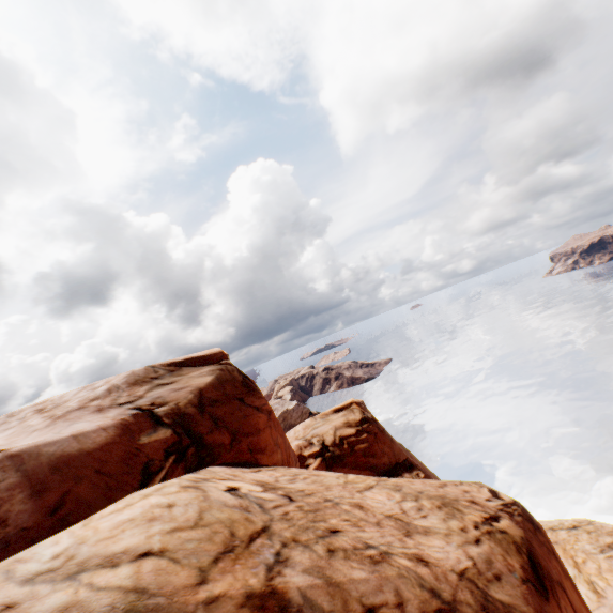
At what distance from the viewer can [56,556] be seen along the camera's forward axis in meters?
3.83

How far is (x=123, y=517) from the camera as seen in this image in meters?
4.68

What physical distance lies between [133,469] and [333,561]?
5.24 meters

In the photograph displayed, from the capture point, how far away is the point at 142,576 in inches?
137

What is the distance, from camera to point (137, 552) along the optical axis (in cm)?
385

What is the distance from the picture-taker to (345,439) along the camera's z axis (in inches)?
1041

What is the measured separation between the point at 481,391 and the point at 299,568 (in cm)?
8020

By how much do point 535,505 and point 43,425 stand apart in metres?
46.1

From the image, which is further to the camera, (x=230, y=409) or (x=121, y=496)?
(x=230, y=409)

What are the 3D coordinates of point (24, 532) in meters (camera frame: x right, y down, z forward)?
(-4.58, 3.69, 5.70)

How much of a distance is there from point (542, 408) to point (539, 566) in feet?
203

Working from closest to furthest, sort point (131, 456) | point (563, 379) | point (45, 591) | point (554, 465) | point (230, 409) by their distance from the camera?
point (45, 591)
point (131, 456)
point (230, 409)
point (554, 465)
point (563, 379)

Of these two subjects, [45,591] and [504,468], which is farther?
[504,468]

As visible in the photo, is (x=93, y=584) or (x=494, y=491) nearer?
(x=93, y=584)

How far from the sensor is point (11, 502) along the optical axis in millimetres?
6024

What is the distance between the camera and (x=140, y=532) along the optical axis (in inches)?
168

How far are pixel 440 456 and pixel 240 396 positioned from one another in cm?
5274

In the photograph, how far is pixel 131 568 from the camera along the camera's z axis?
11.7 ft

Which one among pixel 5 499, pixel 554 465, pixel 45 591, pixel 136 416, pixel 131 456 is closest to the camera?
pixel 45 591

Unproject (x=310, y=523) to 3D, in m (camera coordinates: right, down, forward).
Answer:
(0.08, 3.57, 5.59)

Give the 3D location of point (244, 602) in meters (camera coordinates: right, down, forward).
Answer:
(-0.61, 2.96, 3.42)

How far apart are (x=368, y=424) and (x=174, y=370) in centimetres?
1969

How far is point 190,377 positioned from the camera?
41.3 feet
